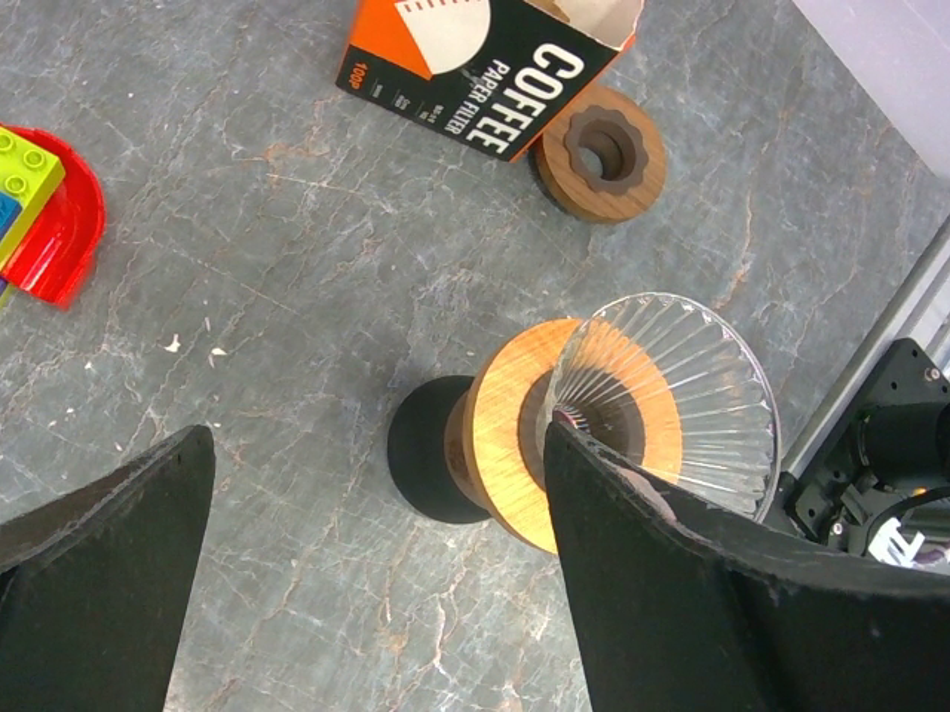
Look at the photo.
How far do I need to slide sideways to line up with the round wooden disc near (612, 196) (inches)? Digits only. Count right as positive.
6.3
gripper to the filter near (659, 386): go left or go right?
right
